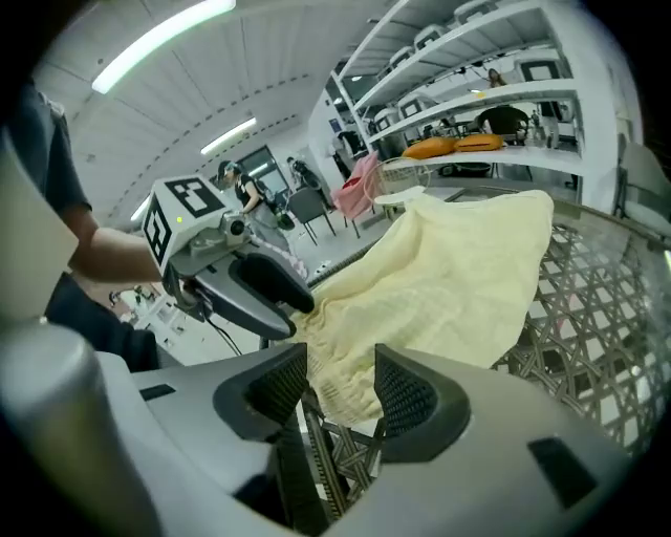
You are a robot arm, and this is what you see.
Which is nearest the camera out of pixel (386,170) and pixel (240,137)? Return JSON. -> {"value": "pixel (386,170)"}
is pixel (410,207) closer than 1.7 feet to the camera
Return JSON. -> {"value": true}
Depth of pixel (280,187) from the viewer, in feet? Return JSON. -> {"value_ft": 14.4}
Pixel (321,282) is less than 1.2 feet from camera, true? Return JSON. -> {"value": true}
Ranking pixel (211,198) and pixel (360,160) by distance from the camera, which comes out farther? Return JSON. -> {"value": "pixel (360,160)"}
